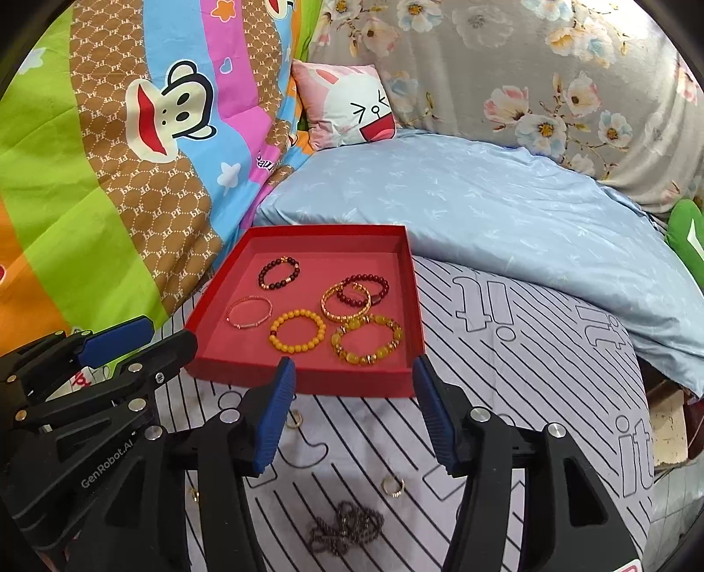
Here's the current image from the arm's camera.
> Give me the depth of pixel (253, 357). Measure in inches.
about 10.9 in
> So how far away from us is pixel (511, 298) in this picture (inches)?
about 12.9 in
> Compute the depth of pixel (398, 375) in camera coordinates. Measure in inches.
about 8.2 in
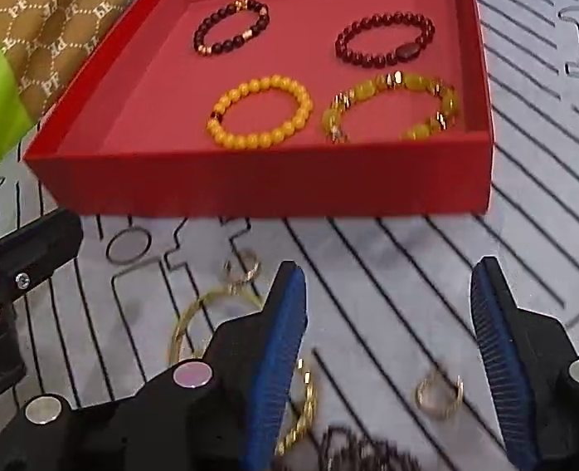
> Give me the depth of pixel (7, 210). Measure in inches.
about 12.1 in
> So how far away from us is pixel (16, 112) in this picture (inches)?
about 14.0 in
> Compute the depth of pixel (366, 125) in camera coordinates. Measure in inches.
about 10.8 in
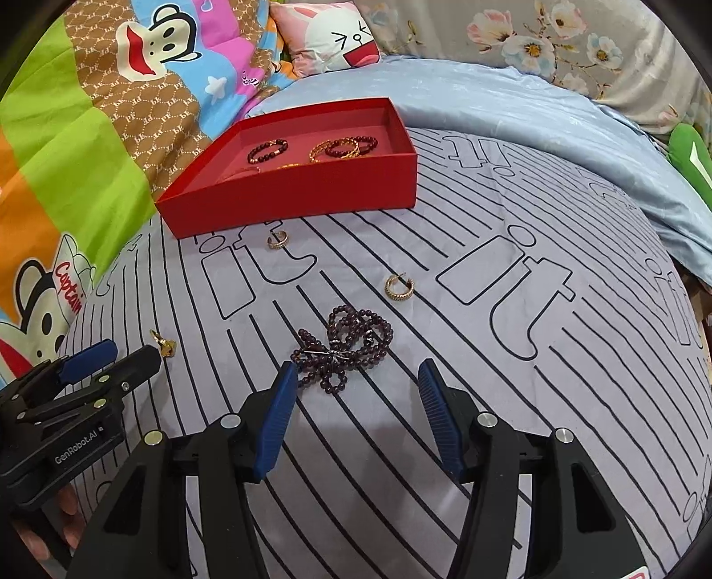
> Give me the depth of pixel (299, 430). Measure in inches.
about 4.9 in
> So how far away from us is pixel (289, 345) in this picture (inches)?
about 6.1 in
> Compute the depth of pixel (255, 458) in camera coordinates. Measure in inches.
about 2.6 in
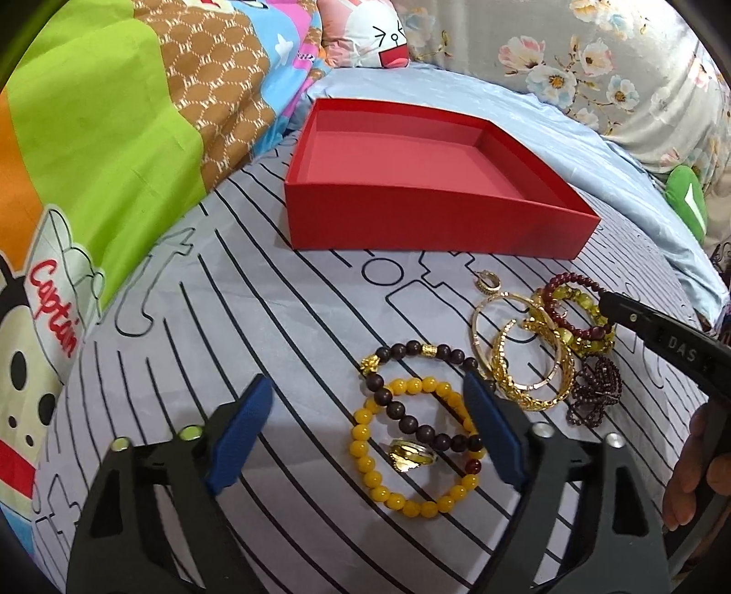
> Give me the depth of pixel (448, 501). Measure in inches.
about 3.5 in
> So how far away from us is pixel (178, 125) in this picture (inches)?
about 6.7 in
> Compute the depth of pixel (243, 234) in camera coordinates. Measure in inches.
about 7.1 in
